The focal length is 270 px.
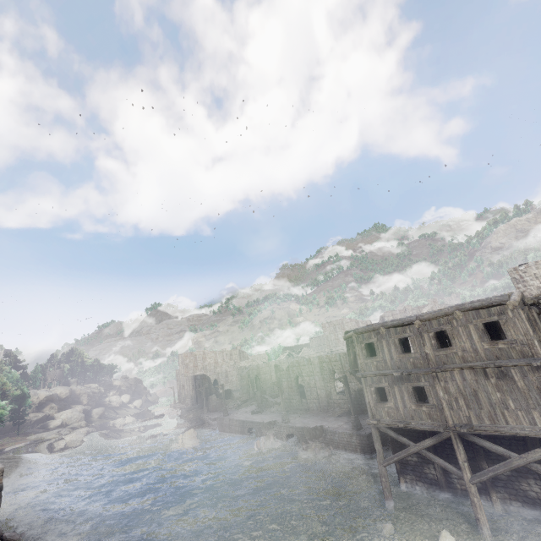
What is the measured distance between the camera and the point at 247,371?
58062 mm

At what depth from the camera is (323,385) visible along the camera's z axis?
33.9m

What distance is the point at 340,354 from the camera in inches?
1265

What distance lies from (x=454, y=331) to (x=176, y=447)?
38848 mm

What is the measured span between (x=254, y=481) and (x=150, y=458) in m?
19.9

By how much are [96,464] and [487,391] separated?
4620 centimetres

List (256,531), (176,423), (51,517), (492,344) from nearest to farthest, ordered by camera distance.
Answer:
(492,344)
(256,531)
(51,517)
(176,423)

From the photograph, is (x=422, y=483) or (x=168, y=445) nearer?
(x=422, y=483)

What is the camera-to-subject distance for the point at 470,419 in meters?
13.5

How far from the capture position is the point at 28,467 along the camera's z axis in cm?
3728

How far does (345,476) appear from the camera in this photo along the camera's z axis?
2069 cm

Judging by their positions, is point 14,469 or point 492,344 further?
point 14,469

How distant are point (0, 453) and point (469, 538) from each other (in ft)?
233

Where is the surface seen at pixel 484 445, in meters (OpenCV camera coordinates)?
(10.34, 8.47, 13.05)

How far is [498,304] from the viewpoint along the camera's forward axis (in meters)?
13.1

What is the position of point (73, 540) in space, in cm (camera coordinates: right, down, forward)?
(-1346, 1850, 1853)

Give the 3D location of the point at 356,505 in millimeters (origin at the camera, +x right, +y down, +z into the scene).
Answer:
(5377, 14755, 16953)

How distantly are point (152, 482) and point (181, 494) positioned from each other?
6261mm

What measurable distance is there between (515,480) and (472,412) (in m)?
4.31

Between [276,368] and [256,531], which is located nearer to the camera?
[256,531]

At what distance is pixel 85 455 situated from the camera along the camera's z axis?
138 ft

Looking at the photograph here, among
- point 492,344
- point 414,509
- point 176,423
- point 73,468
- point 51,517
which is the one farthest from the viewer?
point 176,423

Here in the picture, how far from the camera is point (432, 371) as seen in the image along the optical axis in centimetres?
1491
